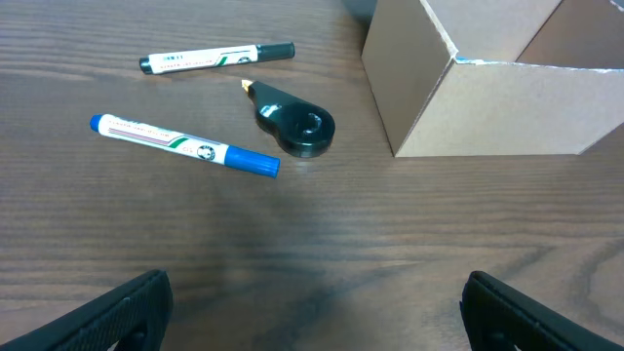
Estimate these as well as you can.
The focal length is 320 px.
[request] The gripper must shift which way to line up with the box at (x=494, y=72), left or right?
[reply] Right.
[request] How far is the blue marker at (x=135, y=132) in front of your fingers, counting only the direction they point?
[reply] 5.7 in.
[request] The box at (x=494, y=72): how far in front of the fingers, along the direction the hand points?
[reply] 5.2 in.
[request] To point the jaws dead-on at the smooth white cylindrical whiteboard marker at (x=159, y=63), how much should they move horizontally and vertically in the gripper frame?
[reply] Left by 5.2 in, up by 1.6 in.
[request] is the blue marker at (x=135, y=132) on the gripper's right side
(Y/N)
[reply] N.
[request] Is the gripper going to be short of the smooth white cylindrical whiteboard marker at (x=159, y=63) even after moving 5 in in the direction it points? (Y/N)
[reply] Y.
